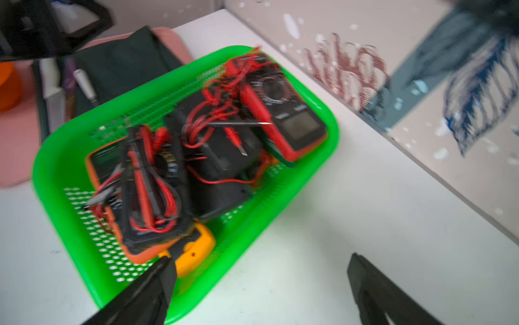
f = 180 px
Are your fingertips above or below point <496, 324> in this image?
Above.
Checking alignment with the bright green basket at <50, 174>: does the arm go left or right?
Left!
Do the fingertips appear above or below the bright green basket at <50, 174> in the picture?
Below.
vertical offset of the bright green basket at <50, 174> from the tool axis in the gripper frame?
2 centimetres down.
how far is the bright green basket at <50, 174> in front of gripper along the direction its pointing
About 12 centimetres.
